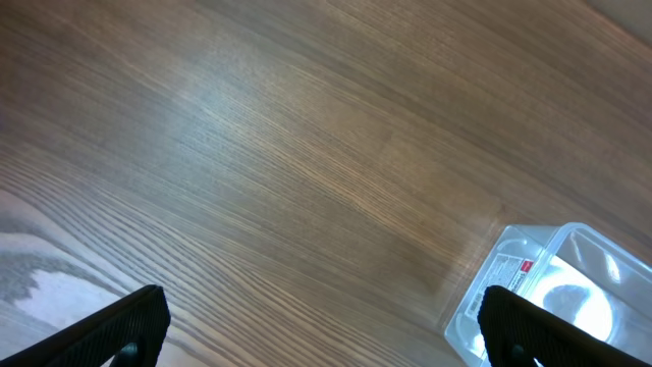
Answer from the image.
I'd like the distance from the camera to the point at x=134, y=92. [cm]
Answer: Roughly 36 cm from the viewpoint.
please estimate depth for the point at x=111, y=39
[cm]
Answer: The depth is 36 cm.
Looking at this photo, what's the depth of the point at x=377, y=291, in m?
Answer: Somewhere near 0.39 m.
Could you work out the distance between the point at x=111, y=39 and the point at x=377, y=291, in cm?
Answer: ~41 cm
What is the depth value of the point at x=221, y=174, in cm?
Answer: The depth is 37 cm.
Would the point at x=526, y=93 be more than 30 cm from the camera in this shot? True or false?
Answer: true
